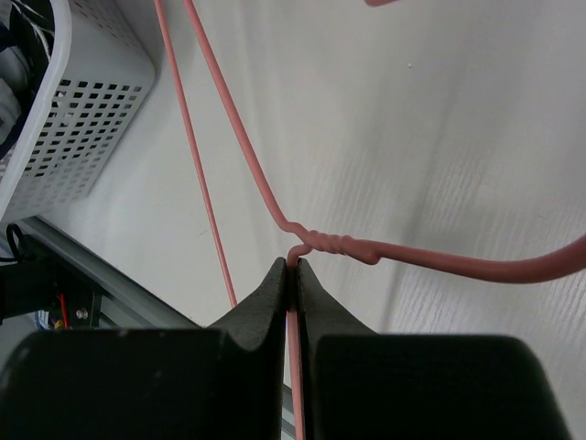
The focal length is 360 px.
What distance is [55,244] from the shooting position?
1.473 feet

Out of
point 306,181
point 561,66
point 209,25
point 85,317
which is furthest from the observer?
point 85,317

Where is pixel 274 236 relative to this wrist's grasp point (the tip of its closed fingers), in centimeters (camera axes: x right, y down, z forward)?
(-1.7, -0.5, 13.0)

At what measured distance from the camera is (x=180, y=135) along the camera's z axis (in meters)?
0.327

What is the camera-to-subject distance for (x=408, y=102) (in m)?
0.219

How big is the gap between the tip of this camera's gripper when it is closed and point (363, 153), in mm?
116

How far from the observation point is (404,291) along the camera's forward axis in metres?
0.228

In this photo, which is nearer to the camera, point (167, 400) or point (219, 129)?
point (167, 400)

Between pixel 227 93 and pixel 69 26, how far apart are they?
0.113 meters

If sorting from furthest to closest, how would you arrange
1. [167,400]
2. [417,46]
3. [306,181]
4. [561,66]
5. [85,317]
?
[85,317], [306,181], [417,46], [561,66], [167,400]

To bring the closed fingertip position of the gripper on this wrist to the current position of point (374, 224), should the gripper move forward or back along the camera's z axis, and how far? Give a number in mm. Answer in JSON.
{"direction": "forward", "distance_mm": 86}

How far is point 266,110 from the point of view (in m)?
0.275

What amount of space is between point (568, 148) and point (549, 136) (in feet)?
0.035

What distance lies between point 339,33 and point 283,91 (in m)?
0.055

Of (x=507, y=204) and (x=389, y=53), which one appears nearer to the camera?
(x=507, y=204)

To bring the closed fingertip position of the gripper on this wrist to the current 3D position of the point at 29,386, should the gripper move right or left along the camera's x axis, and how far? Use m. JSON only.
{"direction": "left", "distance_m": 0.022}

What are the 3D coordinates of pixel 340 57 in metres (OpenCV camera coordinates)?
(0.029, -0.111, 0.240)

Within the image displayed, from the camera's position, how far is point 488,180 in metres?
0.199

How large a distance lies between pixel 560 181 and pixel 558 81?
50 mm

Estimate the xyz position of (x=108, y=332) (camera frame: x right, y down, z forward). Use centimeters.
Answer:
(-1.8, 1.1, 3.5)

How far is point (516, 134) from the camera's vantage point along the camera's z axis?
19.0 centimetres

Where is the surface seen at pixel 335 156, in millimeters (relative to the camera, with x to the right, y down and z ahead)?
(27, -45, 247)

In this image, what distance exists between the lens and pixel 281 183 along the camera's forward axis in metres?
0.273

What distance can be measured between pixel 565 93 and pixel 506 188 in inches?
2.09

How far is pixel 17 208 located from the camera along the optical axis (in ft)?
1.067

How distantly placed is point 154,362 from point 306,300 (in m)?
0.067
